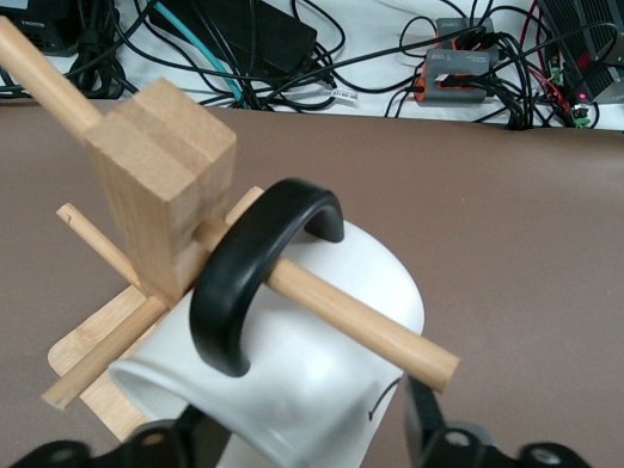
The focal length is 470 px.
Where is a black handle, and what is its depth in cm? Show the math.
Position in the image: (293, 204)
Edge pixels: (199, 354), (319, 187)
Span in pixels = √((319 − 199)² + (354 − 187)²) = 206 px
True span ≈ 5.2 cm
Distance from the camera = focal length × true span / span in pixels = 470 × 5.2 / 206 = 11.9 cm
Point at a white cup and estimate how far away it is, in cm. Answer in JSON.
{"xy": [299, 411], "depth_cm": 13.1}
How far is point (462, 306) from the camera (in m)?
0.505
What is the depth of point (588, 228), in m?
0.599
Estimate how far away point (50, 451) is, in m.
0.104
